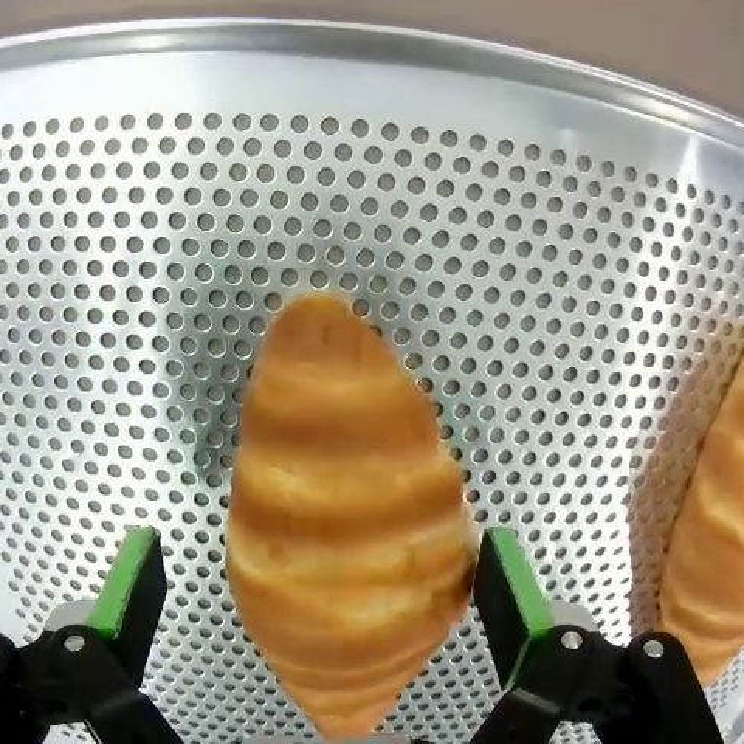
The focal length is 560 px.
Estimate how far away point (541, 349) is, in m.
0.16
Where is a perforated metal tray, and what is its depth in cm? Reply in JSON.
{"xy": [571, 241], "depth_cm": 14.8}
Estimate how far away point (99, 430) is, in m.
0.17
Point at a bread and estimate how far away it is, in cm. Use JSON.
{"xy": [354, 551], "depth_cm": 12.5}
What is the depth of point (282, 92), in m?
0.14
